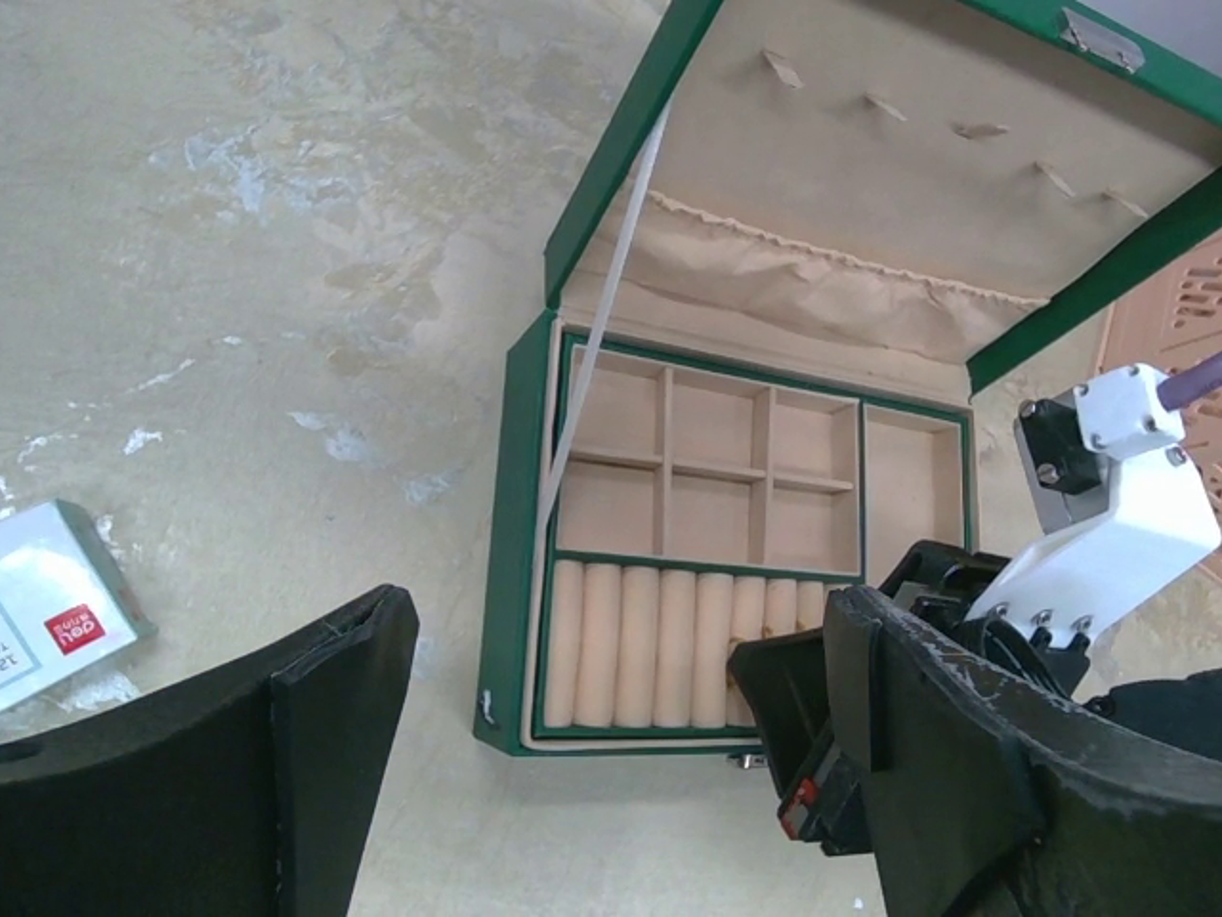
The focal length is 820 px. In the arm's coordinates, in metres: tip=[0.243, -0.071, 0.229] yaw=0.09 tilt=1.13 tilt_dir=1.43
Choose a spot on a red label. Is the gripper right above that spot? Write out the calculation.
Red label: at (73, 625)
Spot straight below the gripper: (426, 642)
Offset right in the picture ≈ -0.117 m
Offset up in the picture ≈ 0.002 m
Picture right, in the arm's axes = (cos(yaw), sin(yaw)) = (cos(0.09), sin(0.09)) = (0.996, 0.090)
Picture up, in the arm's axes = (-sin(yaw), cos(yaw)) = (-0.090, 0.996)
Move = offset right × picture right + offset up × picture up = -0.117 × (0.996, 0.090) + 0.002 × (-0.090, 0.996) = (-0.117, -0.009) m
New position = tip + move = (0.243, -0.071) + (-0.117, -0.009) = (0.126, -0.080) m
Length of the move = √((-0.117)² + (-0.009)²) = 0.117 m
Lined up (within 0.02 m)? 0.117 ≥ 0.02, so no
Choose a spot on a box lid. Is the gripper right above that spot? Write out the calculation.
Box lid: at (944, 163)
Spot straight below the gripper: (426, 642)
Offset right in the picture ≈ 0.144 m
Offset up in the picture ≈ 0.167 m
Picture right, in the arm's axes = (cos(yaw), sin(yaw)) = (cos(0.09), sin(0.09)) = (0.996, 0.090)
Picture up, in the arm's axes = (-sin(yaw), cos(yaw)) = (-0.090, 0.996)
Move = offset right × picture right + offset up × picture up = 0.144 × (0.996, 0.090) + 0.167 × (-0.090, 0.996) = (0.128, 0.179) m
New position = tip + move = (0.243, -0.071) + (0.128, 0.179) = (0.371, 0.108) m
Length of the move = √(0.128² + 0.179²) = 0.220 m
Lined up (within 0.02 m)? 0.220 ≥ 0.02, so no
